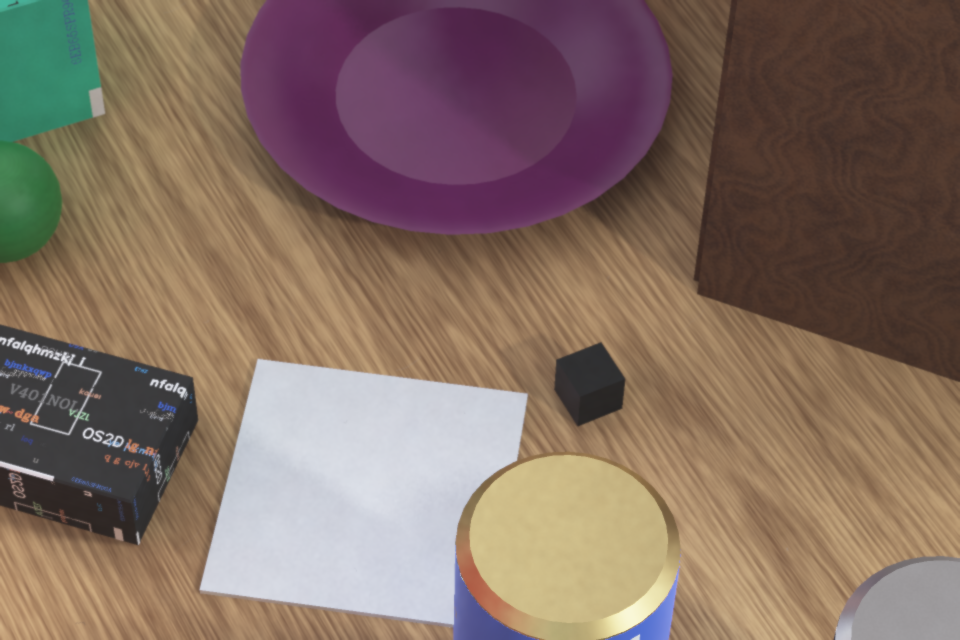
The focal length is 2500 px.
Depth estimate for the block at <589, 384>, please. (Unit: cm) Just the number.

89.1

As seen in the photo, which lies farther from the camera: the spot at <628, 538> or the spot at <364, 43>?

spot at <364, 43>

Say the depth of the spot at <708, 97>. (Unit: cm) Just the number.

100.2

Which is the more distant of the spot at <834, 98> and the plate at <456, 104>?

plate at <456, 104>

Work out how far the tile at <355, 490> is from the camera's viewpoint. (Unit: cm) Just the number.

88.1

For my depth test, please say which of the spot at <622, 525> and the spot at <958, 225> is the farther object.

spot at <958, 225>

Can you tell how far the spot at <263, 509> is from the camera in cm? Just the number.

87.5

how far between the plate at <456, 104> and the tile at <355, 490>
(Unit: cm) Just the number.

18.6

